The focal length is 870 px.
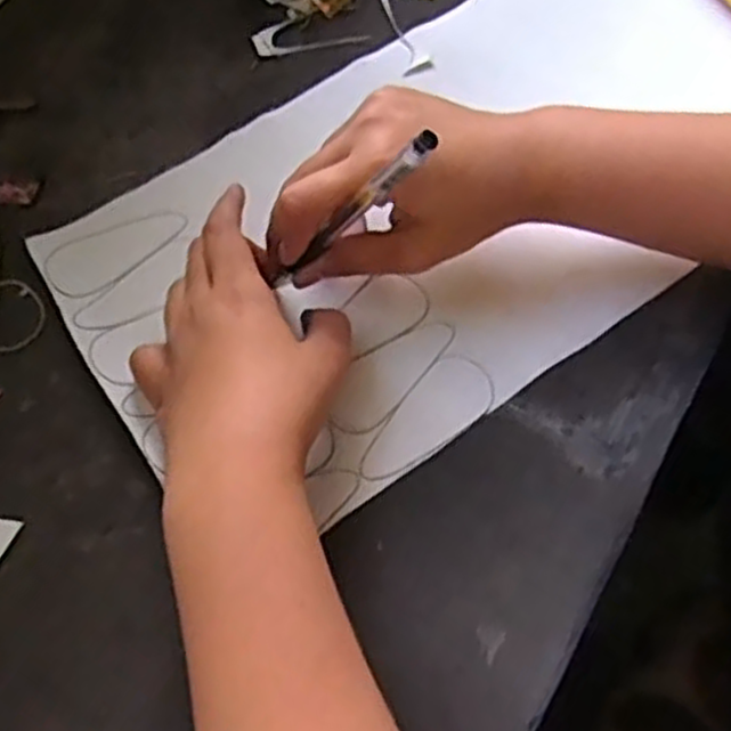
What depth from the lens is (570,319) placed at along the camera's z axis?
16.35 inches

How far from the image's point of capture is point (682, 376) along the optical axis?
15.75 inches

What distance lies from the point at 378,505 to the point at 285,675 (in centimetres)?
10.6

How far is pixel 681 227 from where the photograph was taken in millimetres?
379

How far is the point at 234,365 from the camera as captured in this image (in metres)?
0.339

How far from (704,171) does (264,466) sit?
21.9 cm

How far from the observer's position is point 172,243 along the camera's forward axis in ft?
1.416

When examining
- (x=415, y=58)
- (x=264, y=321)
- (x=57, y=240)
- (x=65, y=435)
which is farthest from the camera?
(x=415, y=58)

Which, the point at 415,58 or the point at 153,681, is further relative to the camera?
the point at 415,58

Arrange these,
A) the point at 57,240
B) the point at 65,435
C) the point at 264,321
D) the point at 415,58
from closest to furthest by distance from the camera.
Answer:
the point at 264,321, the point at 65,435, the point at 57,240, the point at 415,58

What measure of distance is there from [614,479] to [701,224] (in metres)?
0.116

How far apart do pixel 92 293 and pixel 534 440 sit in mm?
220

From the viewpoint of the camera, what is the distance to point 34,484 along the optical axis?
38.3 cm

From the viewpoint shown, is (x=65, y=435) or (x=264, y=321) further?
(x=65, y=435)

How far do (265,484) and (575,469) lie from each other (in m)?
0.142

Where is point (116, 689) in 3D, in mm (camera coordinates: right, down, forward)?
(-99, 128, 352)

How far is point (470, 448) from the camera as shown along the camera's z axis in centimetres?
38.9

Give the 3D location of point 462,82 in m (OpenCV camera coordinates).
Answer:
(0.055, -0.162, 0.493)

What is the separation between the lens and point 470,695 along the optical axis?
0.344 m

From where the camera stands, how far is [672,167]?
367 millimetres

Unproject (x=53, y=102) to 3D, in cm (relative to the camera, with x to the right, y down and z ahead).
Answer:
(-17.5, -14.7, 47.8)

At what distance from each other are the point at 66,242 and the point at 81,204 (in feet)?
0.081

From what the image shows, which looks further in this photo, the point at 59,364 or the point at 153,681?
the point at 59,364
